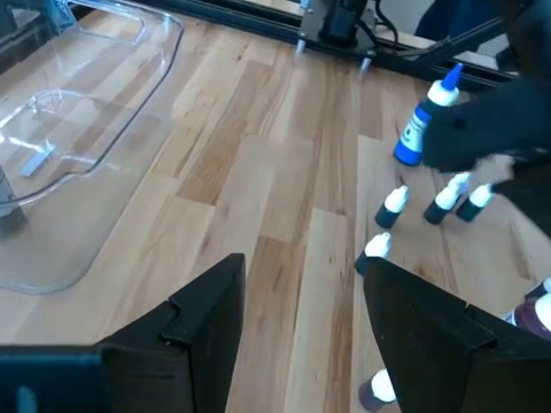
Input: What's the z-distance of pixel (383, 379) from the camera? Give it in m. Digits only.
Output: 0.227
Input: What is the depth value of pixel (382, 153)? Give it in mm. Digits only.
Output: 451
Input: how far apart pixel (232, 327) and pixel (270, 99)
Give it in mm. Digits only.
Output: 431
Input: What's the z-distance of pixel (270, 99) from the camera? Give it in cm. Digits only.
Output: 48.3
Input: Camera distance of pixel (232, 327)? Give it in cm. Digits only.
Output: 8.5
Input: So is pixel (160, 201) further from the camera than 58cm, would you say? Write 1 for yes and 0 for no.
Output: 0
